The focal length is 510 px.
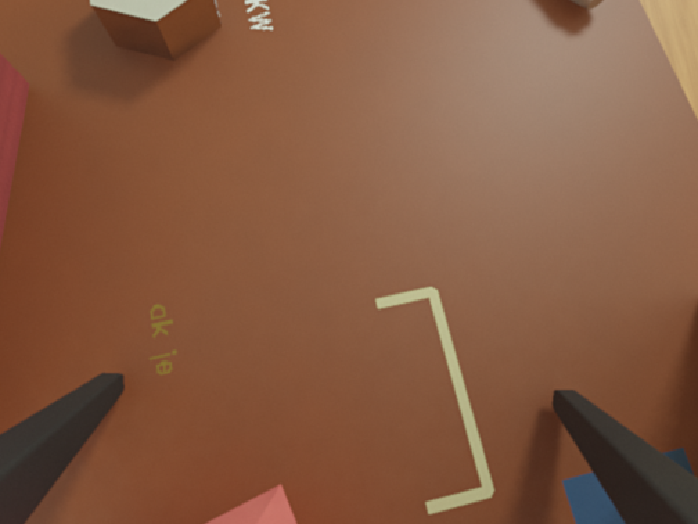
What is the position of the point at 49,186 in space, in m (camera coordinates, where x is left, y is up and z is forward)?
(0.082, 0.021, 0.138)

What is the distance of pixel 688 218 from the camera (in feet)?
0.47

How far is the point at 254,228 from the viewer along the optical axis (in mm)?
137

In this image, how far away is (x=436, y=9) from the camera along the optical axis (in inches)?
6.25

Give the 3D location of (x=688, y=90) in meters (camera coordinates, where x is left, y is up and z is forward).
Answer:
(-0.105, 0.053, 0.155)

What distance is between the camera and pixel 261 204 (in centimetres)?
13.9

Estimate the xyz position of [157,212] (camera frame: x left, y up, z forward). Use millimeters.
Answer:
(52, 13, 137)

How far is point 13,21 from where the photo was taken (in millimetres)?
152

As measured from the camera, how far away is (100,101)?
0.15 metres

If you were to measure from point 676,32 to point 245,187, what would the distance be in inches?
5.76

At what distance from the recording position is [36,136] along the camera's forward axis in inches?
5.60

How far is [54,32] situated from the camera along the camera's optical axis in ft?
0.50

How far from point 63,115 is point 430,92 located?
10.7cm

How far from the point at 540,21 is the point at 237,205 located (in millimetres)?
112

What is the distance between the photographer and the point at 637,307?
0.443 feet

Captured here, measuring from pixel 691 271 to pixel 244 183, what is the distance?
125 mm
